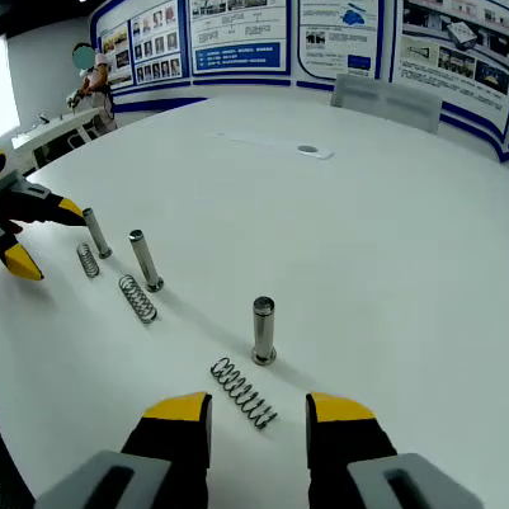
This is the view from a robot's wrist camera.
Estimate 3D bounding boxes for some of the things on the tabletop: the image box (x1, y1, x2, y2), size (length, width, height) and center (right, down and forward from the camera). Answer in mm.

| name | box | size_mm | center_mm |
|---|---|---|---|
| metal pin | [251, 296, 277, 366] | [13, 12, 58] | [5, 49, 153] |

